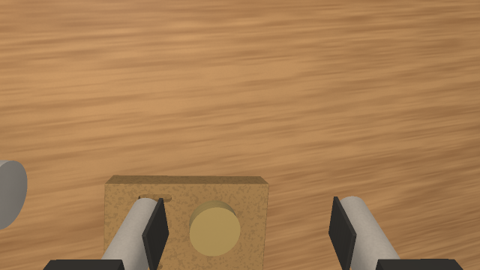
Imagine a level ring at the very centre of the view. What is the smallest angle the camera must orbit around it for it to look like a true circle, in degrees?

13

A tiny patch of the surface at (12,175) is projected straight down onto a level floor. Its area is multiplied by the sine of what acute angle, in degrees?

0

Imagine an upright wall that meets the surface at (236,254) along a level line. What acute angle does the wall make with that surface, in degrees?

90

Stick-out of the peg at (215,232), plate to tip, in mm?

11

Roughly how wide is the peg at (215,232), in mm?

27

